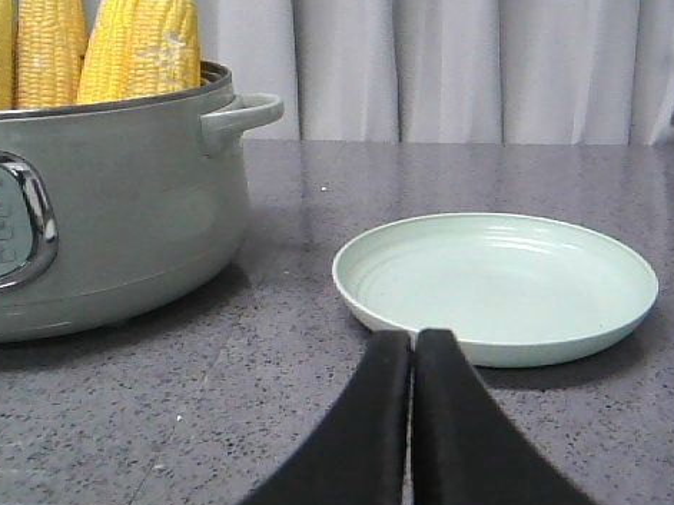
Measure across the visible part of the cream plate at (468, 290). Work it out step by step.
Real size ≈ 18.6 cm
Edge pixels: (339, 290), (657, 290)
Apparent size = 657 - 339 = 318 px
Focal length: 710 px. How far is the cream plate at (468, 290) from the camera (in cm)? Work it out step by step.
Depth = focal length * real size / apparent size = 710 * 18.6 / 318 = 41.5 cm
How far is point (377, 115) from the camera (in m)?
0.88
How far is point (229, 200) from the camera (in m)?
0.45
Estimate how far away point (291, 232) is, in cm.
58.0
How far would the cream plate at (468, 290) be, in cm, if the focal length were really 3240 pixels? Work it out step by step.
Depth = focal length * real size / apparent size = 3240 * 18.6 / 318 = 189.5 cm
